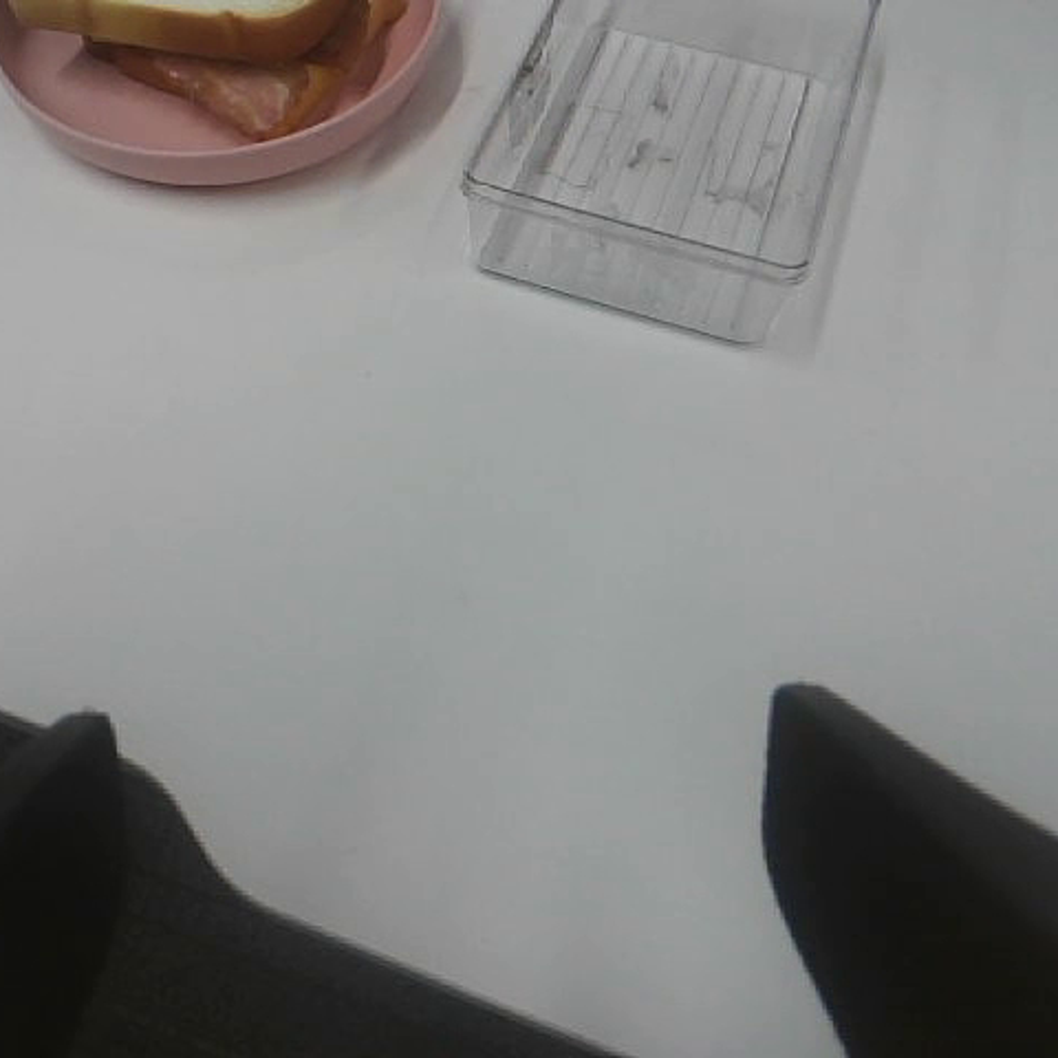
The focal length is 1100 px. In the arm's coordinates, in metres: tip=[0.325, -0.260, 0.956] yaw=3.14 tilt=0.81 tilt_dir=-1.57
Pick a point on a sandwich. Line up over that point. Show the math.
Sandwich: at (219, 34)
Going straight down, the gripper lands at: (411, 930)
Gap right in the picture ≈ -0.079 m
Gap up in the picture ≈ 0.347 m
Picture right, in the arm's axes = (cos(yaw), sin(yaw)) = (cos(3.14), sin(3.14)) = (-1.000, 0.002)
Picture up, in the arm's axes = (-sin(yaw), cos(yaw)) = (-0.002, -1.000)
Move = gap right * picture right + gap up * picture up = -0.079 * (-1.000, 0.002) + 0.347 * (-0.002, -1.000) = (0.078, -0.347) m
Target = tip + move = (0.325, -0.260) + (0.078, -0.347) = (0.403, -0.607) m
Length of the move = sqrt(0.078^2 + (-0.347)^2) = 0.356 m
Already lined up (within 0.02 m)? 0.356 >= 0.02, so no
